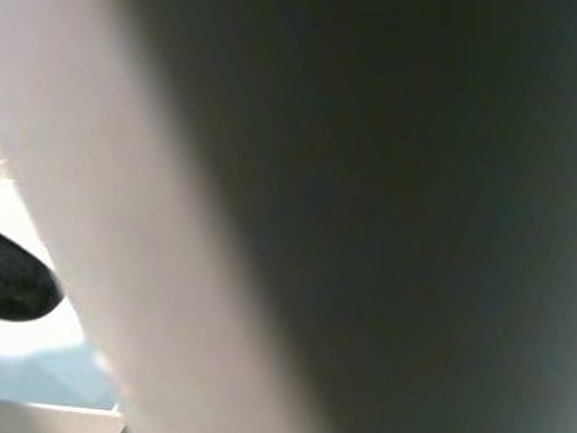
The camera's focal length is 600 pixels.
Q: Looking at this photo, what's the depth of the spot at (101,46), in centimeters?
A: 5 centimeters
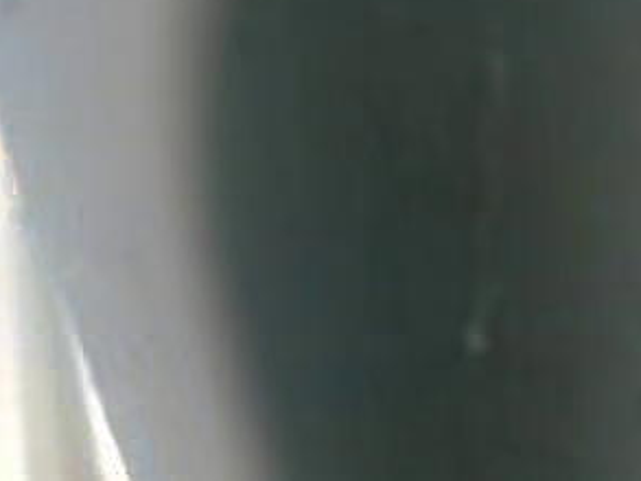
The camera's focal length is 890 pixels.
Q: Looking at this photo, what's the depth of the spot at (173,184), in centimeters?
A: 5 centimeters
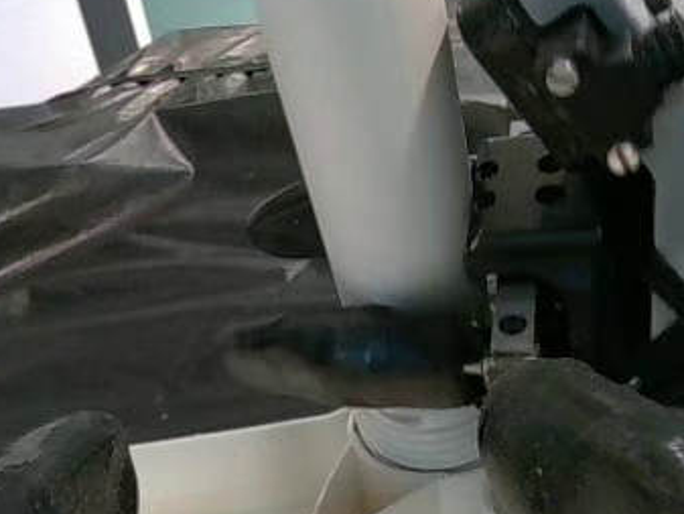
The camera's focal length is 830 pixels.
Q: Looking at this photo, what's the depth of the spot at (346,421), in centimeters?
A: 26 centimeters
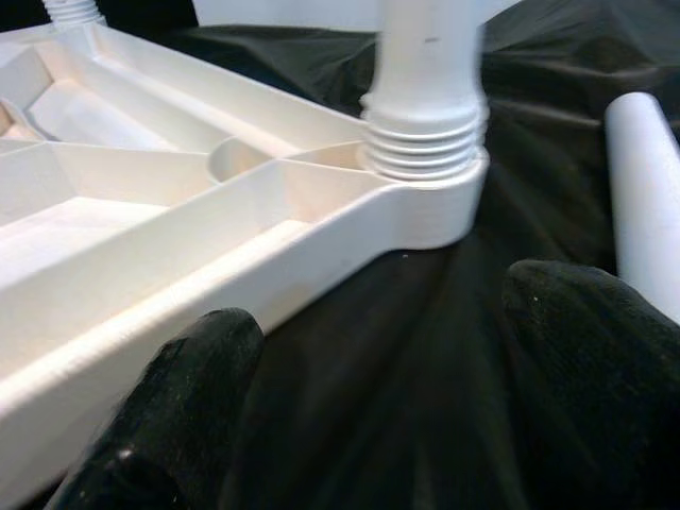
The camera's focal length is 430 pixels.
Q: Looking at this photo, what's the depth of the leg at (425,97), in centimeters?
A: 14 centimeters
